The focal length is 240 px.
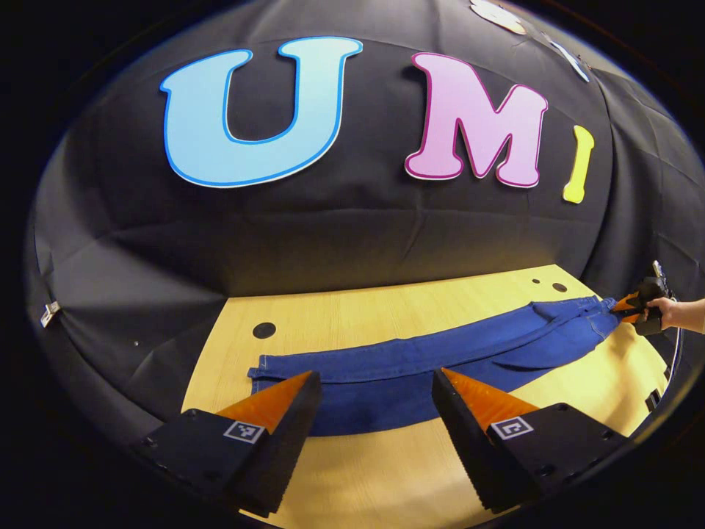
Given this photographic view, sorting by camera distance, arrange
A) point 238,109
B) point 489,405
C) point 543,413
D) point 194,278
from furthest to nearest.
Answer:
1. point 194,278
2. point 238,109
3. point 489,405
4. point 543,413

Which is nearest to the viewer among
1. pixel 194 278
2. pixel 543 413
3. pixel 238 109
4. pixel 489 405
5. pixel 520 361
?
pixel 543 413

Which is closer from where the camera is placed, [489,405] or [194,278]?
[489,405]

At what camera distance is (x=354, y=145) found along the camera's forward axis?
12.24 inches

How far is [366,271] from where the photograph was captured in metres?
0.52

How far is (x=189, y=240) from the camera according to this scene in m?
0.39

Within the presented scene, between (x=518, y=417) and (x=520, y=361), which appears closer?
(x=518, y=417)

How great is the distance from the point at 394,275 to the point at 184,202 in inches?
19.01

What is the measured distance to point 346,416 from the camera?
0.927ft

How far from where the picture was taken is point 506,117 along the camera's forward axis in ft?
0.92

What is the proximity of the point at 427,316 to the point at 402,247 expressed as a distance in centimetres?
18.0

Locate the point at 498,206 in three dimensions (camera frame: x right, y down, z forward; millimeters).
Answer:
(309, -146, 420)

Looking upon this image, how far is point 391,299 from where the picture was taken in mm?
551

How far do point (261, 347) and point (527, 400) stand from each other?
51.0 cm

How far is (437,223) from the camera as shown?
43.9 cm

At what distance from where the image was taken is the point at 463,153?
0.33 metres

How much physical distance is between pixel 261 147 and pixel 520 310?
64.1cm

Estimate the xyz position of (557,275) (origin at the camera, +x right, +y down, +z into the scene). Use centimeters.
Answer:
(69.3, 3.7, 57.7)

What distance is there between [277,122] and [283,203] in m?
0.15

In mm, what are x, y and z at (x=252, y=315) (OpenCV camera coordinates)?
(-238, 134, 510)

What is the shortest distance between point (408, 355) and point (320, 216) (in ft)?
1.05

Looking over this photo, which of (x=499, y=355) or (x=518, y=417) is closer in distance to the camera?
(x=518, y=417)

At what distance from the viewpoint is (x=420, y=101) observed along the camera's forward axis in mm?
266
